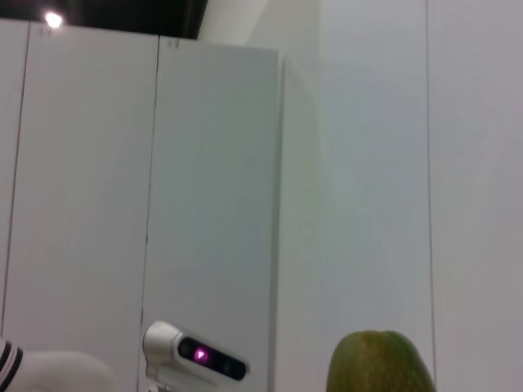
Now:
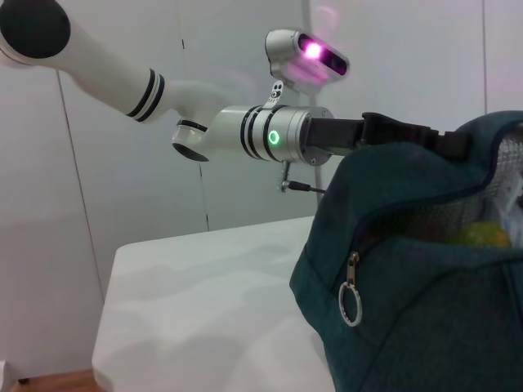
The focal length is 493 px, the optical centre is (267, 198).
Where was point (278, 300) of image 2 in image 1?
out of view
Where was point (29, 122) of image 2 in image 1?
out of view
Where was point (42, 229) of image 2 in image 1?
out of view
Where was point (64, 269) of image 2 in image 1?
out of view
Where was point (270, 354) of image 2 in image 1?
out of view
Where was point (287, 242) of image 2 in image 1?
out of view
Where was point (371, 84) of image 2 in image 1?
[318, 350]
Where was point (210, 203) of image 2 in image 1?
out of view
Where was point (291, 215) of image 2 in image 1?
out of view
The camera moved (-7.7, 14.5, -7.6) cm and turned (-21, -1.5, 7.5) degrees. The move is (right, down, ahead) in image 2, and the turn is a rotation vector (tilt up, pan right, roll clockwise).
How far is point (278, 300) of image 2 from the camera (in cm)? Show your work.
Match in image 1: out of view, so can't triangulate
Depth by eye ≈ 58.1 cm
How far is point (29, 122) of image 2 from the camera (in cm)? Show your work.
Match in image 1: out of view, so can't triangulate
Depth by eye ≈ 132.4 cm
